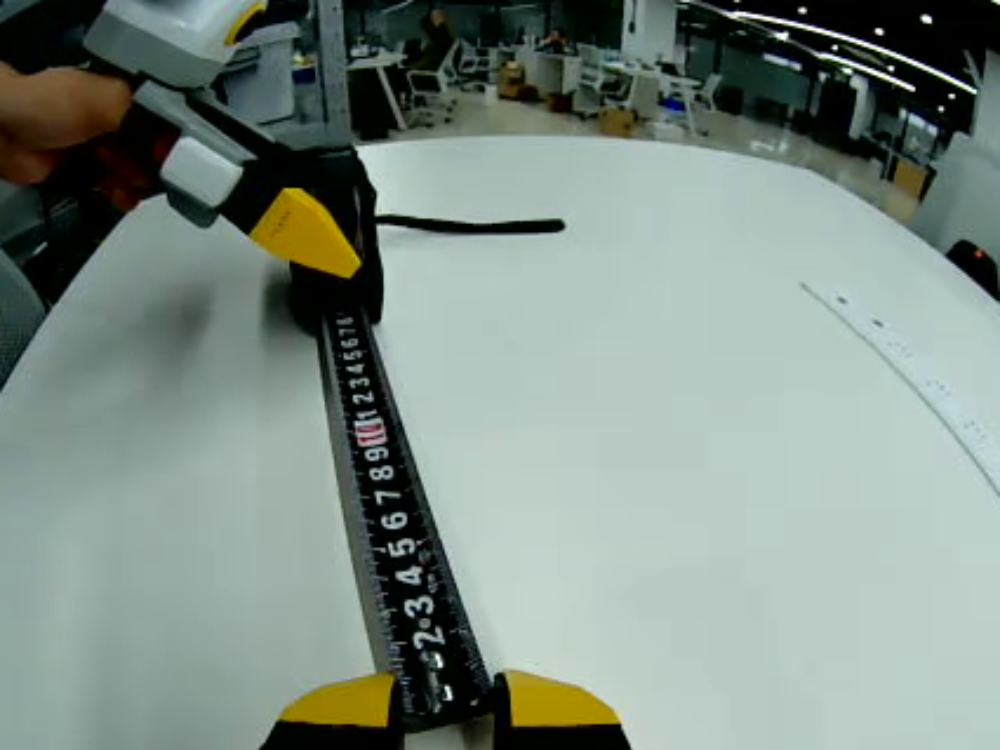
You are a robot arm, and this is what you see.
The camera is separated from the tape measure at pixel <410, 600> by 13 centimetres.
